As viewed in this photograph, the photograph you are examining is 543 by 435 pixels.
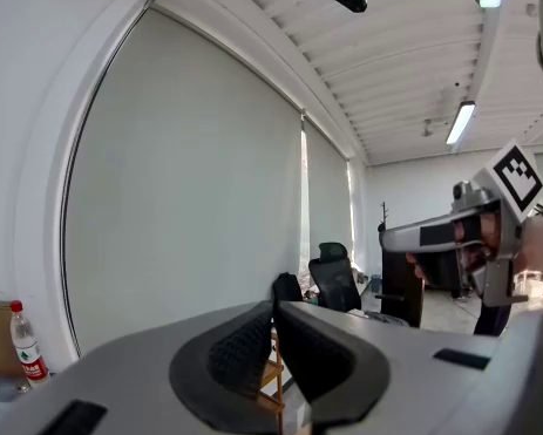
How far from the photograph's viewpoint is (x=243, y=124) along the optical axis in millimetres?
1215

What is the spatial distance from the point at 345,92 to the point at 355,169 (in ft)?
5.324

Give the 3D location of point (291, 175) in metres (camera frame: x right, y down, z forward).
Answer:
(0.192, -0.408, 1.670)

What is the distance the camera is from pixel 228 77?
1.100 m

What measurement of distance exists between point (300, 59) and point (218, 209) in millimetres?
1720

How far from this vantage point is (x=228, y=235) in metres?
1.068

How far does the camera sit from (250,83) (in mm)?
1291

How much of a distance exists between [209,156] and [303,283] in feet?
4.767

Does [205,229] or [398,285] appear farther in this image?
[398,285]

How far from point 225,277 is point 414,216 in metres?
4.028

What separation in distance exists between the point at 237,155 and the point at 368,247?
362.4 centimetres

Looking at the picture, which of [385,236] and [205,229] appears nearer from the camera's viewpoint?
[385,236]

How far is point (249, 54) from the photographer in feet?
3.842

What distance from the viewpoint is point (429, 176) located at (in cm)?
303.3

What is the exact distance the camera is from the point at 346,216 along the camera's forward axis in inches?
116.36

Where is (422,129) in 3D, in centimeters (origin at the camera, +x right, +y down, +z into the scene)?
(272.2, -158.6, 239.4)

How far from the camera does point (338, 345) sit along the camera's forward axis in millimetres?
63

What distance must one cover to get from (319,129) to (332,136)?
33.3 centimetres

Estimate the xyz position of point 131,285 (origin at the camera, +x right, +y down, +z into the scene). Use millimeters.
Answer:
(-591, 289, 613)

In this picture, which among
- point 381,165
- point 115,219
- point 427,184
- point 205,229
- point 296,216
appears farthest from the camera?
point 381,165

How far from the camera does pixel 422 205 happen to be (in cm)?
310.5

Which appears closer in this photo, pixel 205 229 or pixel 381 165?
pixel 205 229

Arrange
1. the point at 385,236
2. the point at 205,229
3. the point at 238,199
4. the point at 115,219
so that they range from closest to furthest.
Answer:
the point at 385,236 → the point at 115,219 → the point at 205,229 → the point at 238,199
